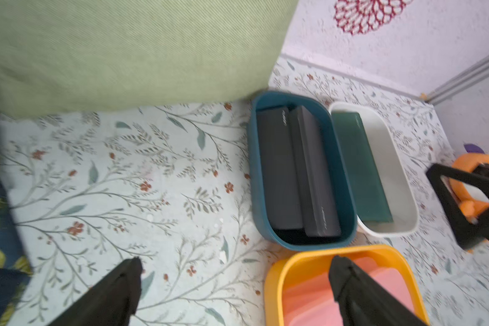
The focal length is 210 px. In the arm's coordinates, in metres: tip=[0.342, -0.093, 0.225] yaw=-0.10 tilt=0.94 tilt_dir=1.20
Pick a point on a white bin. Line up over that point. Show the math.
White bin: pixel (400, 173)
Spot straight below the gripper: (186, 258)
Gap right in the picture ≈ 0.390 m
Gap up in the picture ≈ 0.135 m
Picture right, in the arm's axes = (cos(yaw), sin(yaw)) = (cos(-0.10), sin(-0.10)) = (0.995, -0.100)
Picture up, in the arm's axes = (-sin(yaw), cos(yaw)) = (0.100, 0.995)
Move = gap right · picture right + gap up · picture up = 0.390 · (0.995, -0.100) + 0.135 · (0.100, 0.995) = (0.402, 0.095) m
Goal = tip + move = (0.342, -0.093) + (0.402, 0.095) = (0.744, 0.002) m
Length of the move = √(0.402² + 0.095²) = 0.413 m
Lined up before the move (within 0.02 m)? 0.413 ≥ 0.02, so no
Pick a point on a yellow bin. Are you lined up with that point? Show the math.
Yellow bin: pixel (272, 289)
Spot straight below the gripper: (186, 258)
Gap right in the picture ≈ 0.104 m
Gap up in the picture ≈ -0.034 m
Picture right, in the arm's axes = (cos(yaw), sin(yaw)) = (cos(-0.10), sin(-0.10)) = (0.995, -0.100)
Picture up, in the arm's axes = (-sin(yaw), cos(yaw)) = (0.100, 0.995)
Move = gap right · picture right + gap up · picture up = 0.104 · (0.995, -0.100) + (-0.034) · (0.100, 0.995) = (0.100, -0.044) m
Goal = tip + move = (0.342, -0.093) + (0.100, -0.044) = (0.442, -0.137) m
Length of the move = √(0.100² + (-0.044)²) = 0.109 m
Lined up (within 0.02 m)? 0.109 ≥ 0.02, so no
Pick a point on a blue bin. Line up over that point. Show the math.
Blue bin: pixel (254, 165)
Spot straight below the gripper: (186, 258)
Gap right in the picture ≈ 0.083 m
Gap up in the picture ≈ 0.118 m
Picture right, in the arm's axes = (cos(yaw), sin(yaw)) = (cos(-0.10), sin(-0.10)) = (0.995, -0.100)
Picture up, in the arm's axes = (-sin(yaw), cos(yaw)) = (0.100, 0.995)
Move = gap right · picture right + gap up · picture up = 0.083 · (0.995, -0.100) + 0.118 · (0.100, 0.995) = (0.094, 0.109) m
Goal = tip + move = (0.342, -0.093) + (0.094, 0.109) = (0.436, 0.016) m
Length of the move = √(0.094² + 0.109²) = 0.144 m
Lined up before the move (within 0.02 m)? 0.144 ≥ 0.02, so no
